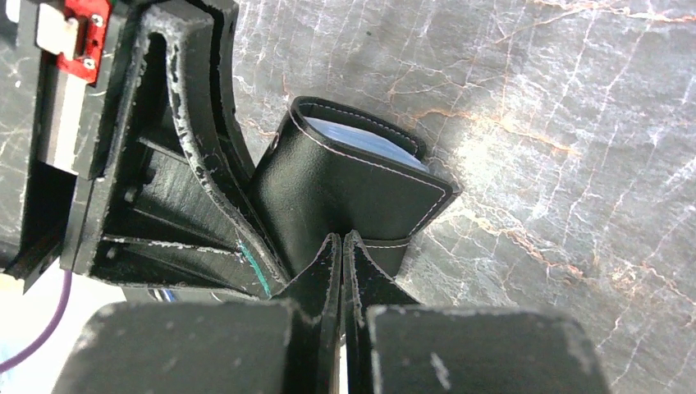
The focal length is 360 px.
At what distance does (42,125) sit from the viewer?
85 millimetres

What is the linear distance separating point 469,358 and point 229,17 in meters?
0.120

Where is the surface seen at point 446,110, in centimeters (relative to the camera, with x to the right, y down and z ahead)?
(4.3, -3.8, 15.4)

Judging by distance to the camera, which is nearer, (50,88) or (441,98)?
(50,88)

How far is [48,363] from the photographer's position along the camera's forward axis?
400 mm

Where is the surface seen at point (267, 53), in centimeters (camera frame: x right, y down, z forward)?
(-4.8, -8.7, 21.3)

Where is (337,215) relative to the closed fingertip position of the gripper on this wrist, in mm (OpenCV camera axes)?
(-2, -10, -14)

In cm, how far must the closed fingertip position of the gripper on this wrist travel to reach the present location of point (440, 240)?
4.3

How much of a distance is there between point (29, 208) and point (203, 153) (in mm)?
48

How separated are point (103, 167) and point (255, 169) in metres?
0.058

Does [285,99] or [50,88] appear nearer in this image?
[50,88]

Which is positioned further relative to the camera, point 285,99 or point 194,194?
point 285,99

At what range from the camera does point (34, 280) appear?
0.109 metres

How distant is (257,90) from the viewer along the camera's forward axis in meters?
0.217

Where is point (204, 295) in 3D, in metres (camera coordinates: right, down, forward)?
(-0.099, 0.068, 0.248)

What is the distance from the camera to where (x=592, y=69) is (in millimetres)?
125

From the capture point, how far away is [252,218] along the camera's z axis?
134mm

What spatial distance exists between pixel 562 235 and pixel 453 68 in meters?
0.080

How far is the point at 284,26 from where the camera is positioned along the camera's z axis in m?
0.205

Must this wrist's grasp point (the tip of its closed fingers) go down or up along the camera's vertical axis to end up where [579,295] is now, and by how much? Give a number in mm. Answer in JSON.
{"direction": "down", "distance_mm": 18}

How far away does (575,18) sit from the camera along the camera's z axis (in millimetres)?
127

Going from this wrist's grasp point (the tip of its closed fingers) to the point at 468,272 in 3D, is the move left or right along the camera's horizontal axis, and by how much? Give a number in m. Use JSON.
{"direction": "right", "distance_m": 0.053}

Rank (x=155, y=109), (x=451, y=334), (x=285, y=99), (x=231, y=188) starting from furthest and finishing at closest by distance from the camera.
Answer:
(x=285, y=99)
(x=231, y=188)
(x=155, y=109)
(x=451, y=334)

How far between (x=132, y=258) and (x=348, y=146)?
3.68 inches

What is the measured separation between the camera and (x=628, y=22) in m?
0.119

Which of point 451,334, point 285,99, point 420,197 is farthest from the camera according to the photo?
point 285,99

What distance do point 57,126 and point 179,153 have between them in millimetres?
29
